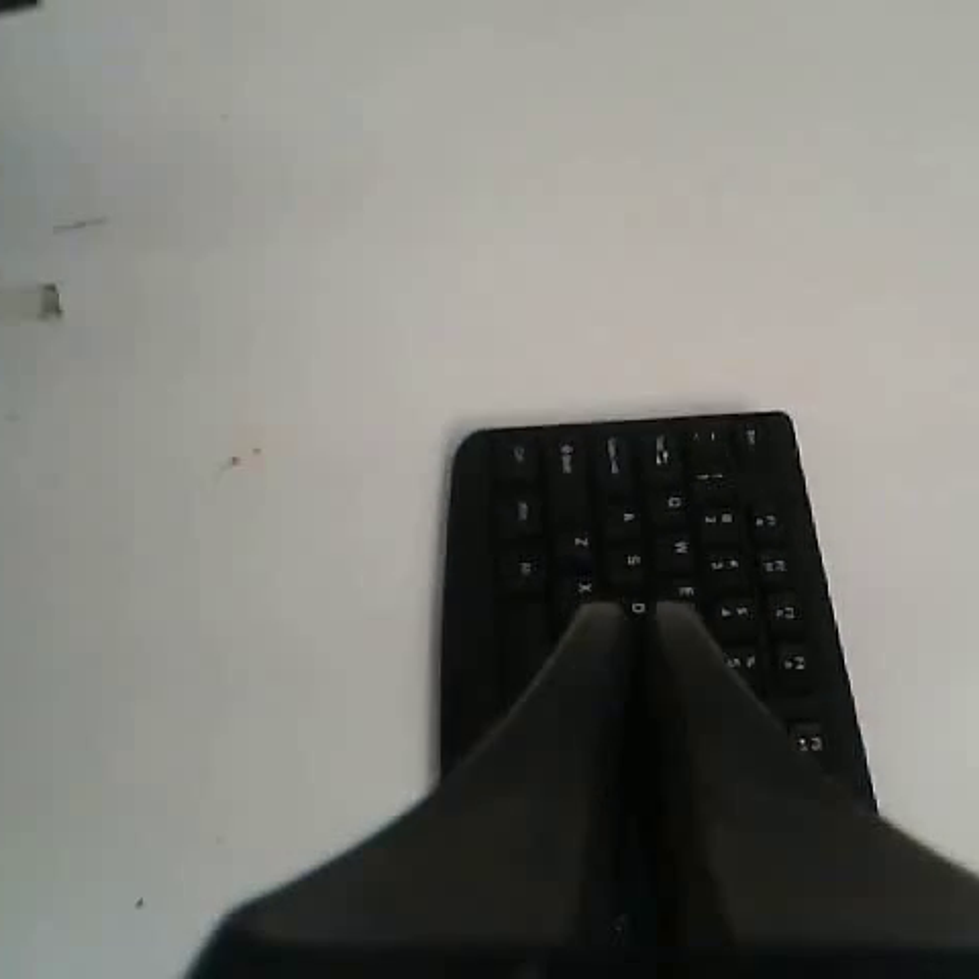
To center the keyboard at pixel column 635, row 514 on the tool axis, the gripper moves 0.01 m right and 0.09 m down.
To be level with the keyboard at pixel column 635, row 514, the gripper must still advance 0.25 m.
